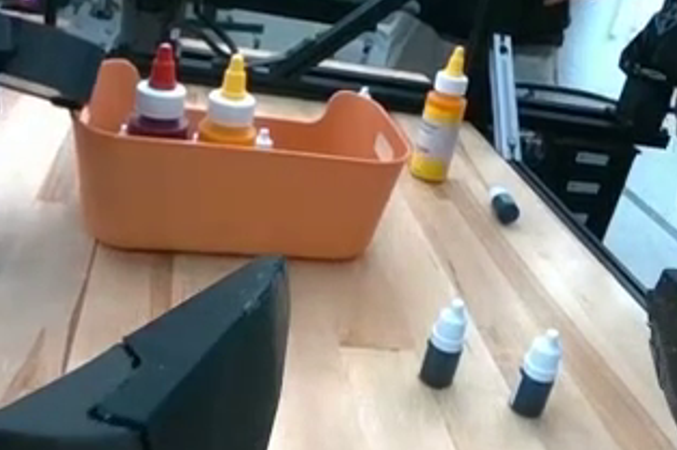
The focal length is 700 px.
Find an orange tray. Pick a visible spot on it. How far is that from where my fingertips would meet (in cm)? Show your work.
Where the fingertips would meet: pixel (478, 289), depth ≈ 11.0 cm
Orange tray: pixel (195, 197), depth ≈ 41.7 cm
Forward = object depth - fingertip depth = 41.7 - 11.0 = 30.7 cm
Right of the fingertips ≈ -14.1 cm
Down from the fingertips ≈ -0.1 cm
Straight-line distance = √(forward² + right² + down²) = √(30.7² + (-14.1)² + (-0.1)²) = 33.8 cm
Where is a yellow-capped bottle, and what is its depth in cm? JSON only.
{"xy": [443, 115], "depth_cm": 63.7}
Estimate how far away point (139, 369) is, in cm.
6.8
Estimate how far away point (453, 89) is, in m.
0.629
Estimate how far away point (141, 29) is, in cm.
66.8
